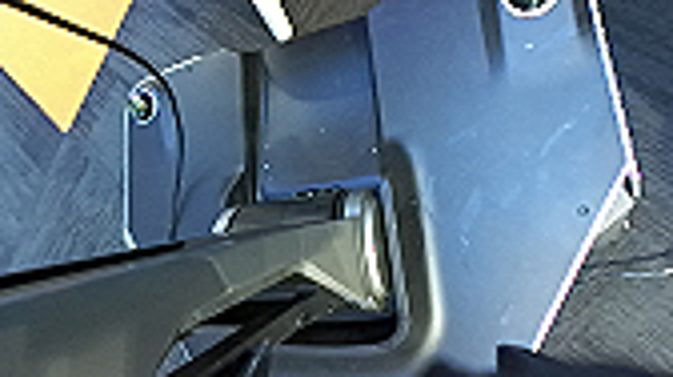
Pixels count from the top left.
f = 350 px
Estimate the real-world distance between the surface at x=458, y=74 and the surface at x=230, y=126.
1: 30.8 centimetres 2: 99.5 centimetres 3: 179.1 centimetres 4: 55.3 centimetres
1

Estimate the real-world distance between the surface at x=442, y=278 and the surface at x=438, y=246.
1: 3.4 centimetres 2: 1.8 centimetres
1

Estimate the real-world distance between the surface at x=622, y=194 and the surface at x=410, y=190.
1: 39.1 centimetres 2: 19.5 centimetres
2

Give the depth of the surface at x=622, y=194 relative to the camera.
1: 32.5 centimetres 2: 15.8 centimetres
1

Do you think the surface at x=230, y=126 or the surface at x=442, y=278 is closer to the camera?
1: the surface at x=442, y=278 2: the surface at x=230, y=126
1

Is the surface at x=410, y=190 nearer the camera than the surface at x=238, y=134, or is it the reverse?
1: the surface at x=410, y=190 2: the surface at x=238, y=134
1

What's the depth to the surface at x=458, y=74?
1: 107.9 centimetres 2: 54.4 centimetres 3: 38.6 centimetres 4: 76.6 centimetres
3

